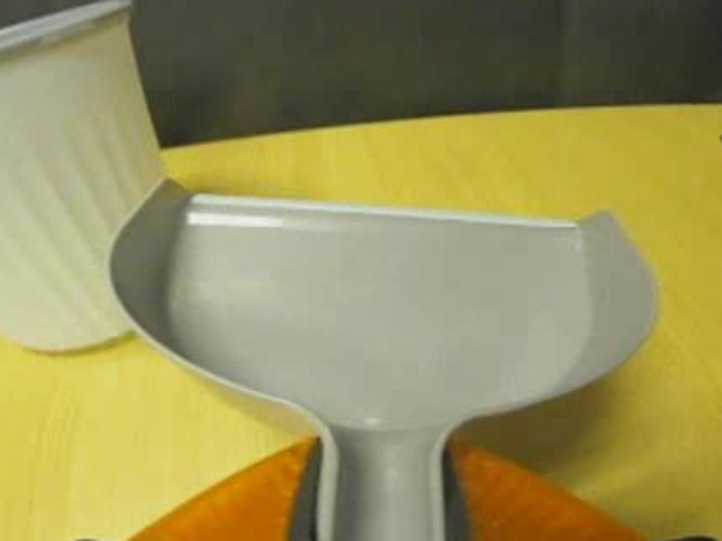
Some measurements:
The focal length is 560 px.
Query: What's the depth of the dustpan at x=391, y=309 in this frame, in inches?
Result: 8.3in
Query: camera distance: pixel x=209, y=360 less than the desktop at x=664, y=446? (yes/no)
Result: Yes
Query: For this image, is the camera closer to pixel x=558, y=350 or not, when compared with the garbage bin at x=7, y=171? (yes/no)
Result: Yes
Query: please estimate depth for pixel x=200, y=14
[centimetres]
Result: 53.4cm
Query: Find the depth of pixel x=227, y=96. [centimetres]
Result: 62.4cm
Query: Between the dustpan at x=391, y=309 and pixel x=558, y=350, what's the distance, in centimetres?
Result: 6.9cm
